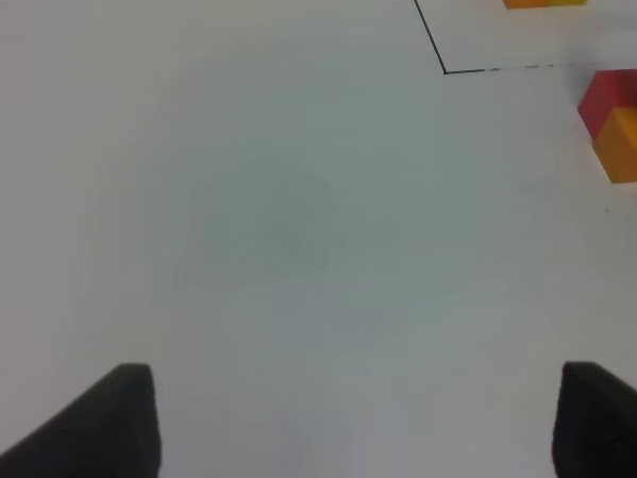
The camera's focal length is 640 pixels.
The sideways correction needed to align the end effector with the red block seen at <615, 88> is 199 mm to the right.
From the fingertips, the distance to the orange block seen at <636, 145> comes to 395 mm.
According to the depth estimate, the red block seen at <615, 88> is 484 mm from the camera.
